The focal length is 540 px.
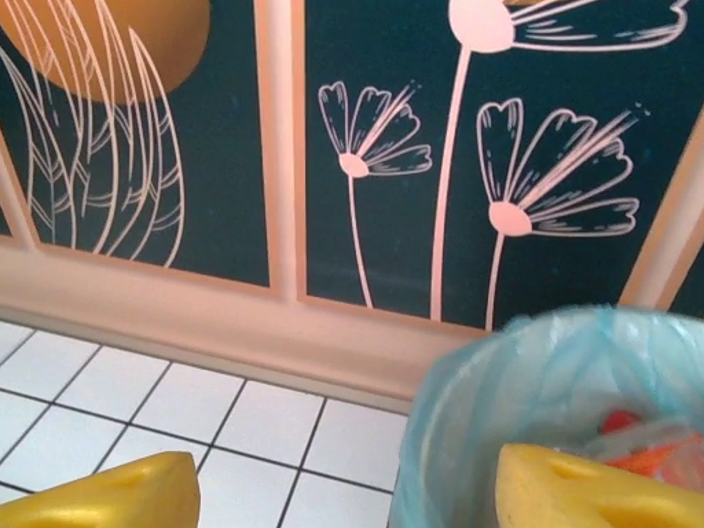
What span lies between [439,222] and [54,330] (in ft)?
1.721

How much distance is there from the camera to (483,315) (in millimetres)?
561

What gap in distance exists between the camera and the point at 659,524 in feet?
0.231

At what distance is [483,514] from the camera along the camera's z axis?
11.40 inches

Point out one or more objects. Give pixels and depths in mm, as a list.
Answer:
- plastic bottles (675,459): 265 mm
- red cap (620,422): 334 mm

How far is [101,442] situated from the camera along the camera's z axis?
56.6 cm

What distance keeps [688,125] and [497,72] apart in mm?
148

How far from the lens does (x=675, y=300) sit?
0.500 m

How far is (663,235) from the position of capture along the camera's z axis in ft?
1.537

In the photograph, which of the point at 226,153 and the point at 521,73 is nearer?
the point at 521,73

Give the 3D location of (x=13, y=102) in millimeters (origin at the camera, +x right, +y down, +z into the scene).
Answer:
(-353, -168, 554)

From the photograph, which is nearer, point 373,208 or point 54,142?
point 373,208

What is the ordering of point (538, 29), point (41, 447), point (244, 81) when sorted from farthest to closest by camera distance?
1. point (41, 447)
2. point (244, 81)
3. point (538, 29)

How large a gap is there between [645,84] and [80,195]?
22.11 inches

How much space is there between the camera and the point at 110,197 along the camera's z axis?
594 millimetres

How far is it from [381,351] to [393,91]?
0.296 m

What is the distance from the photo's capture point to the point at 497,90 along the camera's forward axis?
0.434m

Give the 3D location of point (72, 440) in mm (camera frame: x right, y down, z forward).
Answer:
(-300, 189, 565)
